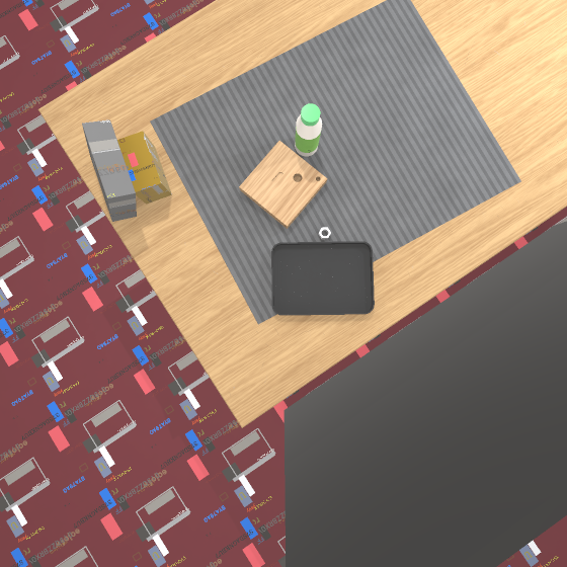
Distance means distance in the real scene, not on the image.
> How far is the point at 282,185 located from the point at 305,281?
Around 17.6 cm.
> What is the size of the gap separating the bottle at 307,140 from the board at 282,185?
Around 1.0 cm.
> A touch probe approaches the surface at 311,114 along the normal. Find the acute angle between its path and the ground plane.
Around 89 degrees.
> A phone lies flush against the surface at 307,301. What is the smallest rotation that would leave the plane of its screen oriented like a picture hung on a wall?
Around 90 degrees.
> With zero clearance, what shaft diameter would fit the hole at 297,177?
Around 1.6 cm.
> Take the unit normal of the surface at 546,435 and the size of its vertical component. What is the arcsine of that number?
Around 0 degrees.
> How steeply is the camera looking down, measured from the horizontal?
Around 85 degrees.
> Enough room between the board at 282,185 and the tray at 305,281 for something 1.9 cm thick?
Yes.
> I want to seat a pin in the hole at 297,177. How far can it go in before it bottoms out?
Around 1.4 cm.
